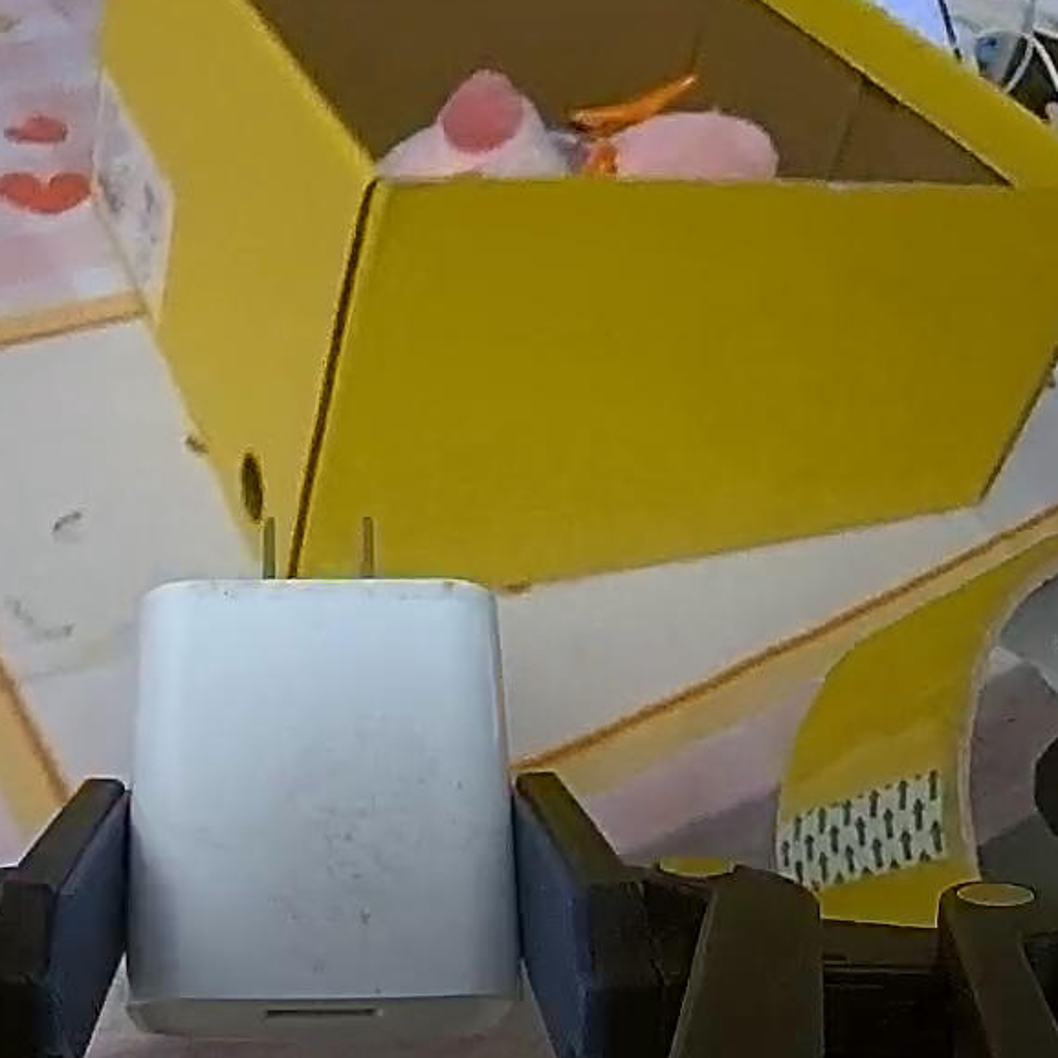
Is the white charger at (319, 809) more than 100 mm wide from edge to edge?
[a] No [b] Yes
Answer: [a] No
Moving the yellow box at (677, 351) so it sits at the white charger at (319, 809): farther from the camera, or closer to the camera?
[a] farther [b] closer
Answer: [b] closer
From the yellow box at (677, 351), which vertical direction in the image leads to the white charger at (319, 809)? Pick up or down.
[a] up [b] down
Answer: [b] down
Consider the yellow box at (677, 351). Is the white charger at (319, 809) to its right or its left in the image?
[a] right [b] left
Answer: [b] left
